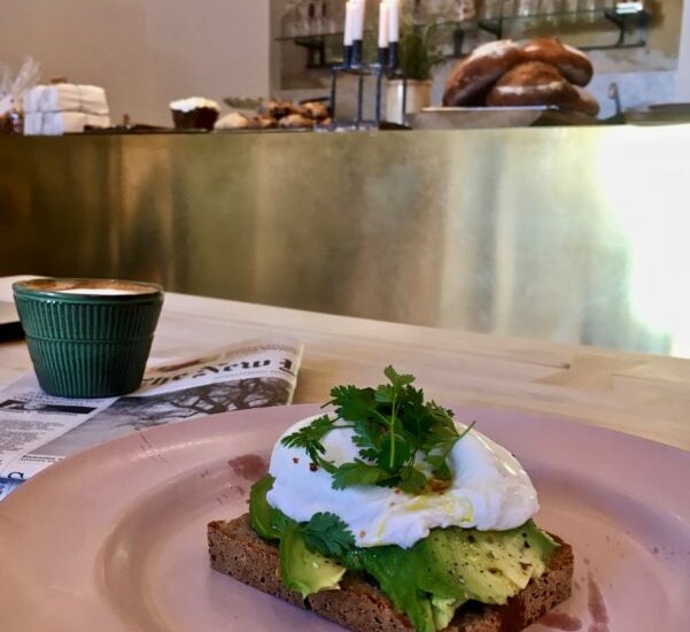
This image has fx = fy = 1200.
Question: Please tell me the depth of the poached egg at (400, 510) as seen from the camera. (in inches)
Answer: approx. 15.6 inches

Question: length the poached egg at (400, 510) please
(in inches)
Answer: approx. 3.5 inches

